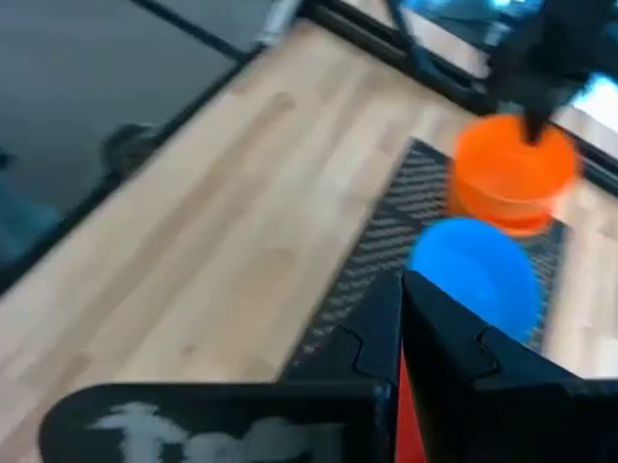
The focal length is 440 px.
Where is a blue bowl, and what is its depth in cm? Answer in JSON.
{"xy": [470, 260], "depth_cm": 42.1}
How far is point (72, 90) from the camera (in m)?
1.527
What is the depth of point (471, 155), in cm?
45.4
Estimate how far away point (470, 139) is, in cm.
46.0
